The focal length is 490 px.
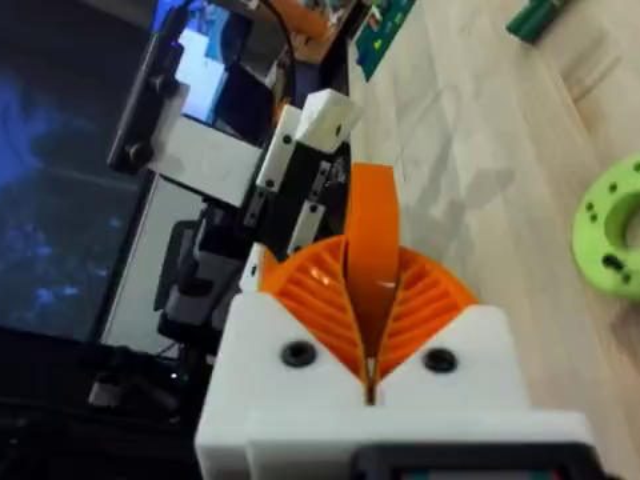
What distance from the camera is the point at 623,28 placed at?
351 mm

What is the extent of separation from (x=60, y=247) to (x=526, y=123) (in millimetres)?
2658

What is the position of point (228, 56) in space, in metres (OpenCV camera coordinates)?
(-0.419, -0.849, 2.282)

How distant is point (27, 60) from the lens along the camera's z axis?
2968mm

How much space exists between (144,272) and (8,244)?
0.63m

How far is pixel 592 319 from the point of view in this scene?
0.31m

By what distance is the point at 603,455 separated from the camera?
0.27 meters

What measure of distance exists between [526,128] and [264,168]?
232 mm

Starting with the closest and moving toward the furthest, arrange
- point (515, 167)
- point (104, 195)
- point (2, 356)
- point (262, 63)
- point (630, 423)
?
point (630, 423), point (515, 167), point (2, 356), point (262, 63), point (104, 195)

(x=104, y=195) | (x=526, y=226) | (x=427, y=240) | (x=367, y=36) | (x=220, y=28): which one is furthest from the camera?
(x=104, y=195)

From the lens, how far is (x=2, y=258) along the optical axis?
8.081 ft

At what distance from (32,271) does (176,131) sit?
7.957 feet

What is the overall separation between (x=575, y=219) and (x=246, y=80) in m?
2.10

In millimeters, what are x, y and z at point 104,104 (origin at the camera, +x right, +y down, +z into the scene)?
(-1300, -824, 3055)

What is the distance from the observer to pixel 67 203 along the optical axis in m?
2.72

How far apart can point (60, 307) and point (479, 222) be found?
249.8 centimetres

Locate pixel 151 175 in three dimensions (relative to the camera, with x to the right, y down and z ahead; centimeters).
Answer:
(-101.7, -39.4, 304.0)

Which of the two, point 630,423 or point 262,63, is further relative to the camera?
point 262,63

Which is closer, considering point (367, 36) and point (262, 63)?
point (367, 36)

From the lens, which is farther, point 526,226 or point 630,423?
point 526,226

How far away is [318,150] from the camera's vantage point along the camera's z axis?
0.42 meters

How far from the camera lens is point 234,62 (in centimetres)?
224.1

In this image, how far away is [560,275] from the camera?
33.9 centimetres
